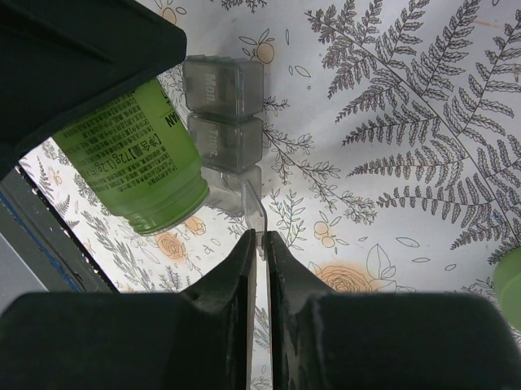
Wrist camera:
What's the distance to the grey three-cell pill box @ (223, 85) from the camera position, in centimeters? 15.3 cm.
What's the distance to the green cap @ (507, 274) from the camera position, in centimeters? 15.4 cm.
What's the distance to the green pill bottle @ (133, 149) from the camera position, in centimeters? 12.5 cm.
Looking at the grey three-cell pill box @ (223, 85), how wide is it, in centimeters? 2.7 cm.
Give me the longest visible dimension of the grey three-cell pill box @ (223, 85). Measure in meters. 0.041 m.
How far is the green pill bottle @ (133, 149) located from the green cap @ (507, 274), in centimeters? 18.1 cm.
